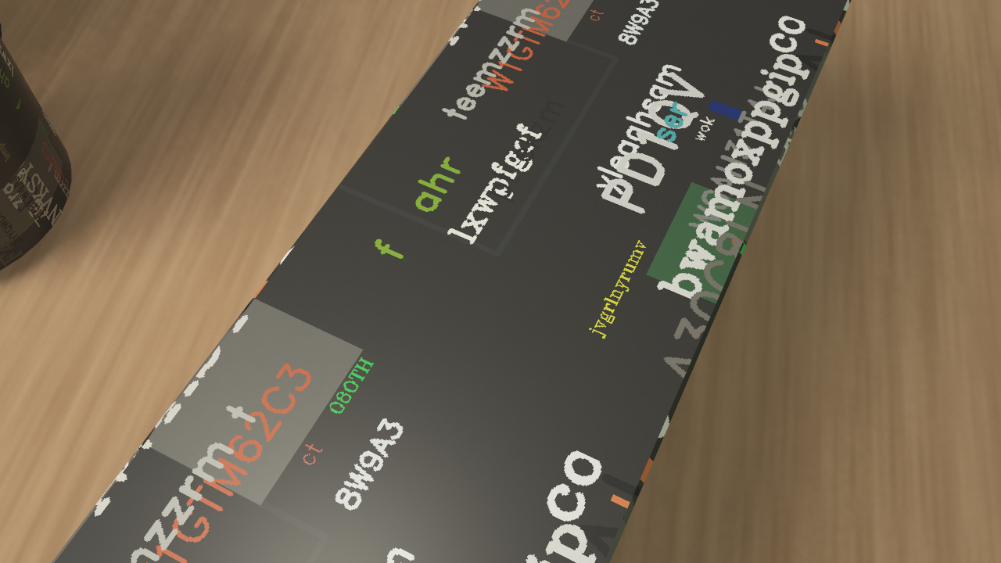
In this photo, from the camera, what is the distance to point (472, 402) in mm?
148

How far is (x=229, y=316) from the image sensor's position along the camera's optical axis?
0.779ft

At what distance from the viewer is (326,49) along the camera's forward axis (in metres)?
0.290

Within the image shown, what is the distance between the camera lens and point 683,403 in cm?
22.7

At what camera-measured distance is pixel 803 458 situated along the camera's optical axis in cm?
22.0

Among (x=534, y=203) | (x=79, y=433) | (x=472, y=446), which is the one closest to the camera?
(x=472, y=446)

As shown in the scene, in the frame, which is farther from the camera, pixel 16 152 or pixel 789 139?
pixel 16 152

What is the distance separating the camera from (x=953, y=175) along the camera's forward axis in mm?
269

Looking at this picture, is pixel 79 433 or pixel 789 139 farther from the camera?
pixel 79 433

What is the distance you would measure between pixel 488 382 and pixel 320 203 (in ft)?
0.410

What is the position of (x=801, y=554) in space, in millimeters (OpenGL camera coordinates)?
(69, -63, -208)

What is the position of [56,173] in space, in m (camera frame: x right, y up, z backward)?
(-0.119, 0.029, -0.243)

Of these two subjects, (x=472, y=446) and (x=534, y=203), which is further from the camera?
(x=534, y=203)

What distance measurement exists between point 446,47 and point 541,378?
79 mm

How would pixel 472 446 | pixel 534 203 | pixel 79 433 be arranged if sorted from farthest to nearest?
pixel 79 433 > pixel 534 203 > pixel 472 446

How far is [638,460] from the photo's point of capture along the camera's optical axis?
0.143 meters

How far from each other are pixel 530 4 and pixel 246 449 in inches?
4.48

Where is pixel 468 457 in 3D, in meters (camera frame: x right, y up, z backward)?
(-0.005, -0.028, -0.143)

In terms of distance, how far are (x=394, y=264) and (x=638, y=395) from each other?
0.049 m

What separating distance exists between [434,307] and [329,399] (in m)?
0.024

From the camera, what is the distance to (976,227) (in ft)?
0.850

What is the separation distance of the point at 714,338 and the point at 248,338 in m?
0.130

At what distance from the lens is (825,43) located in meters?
0.195
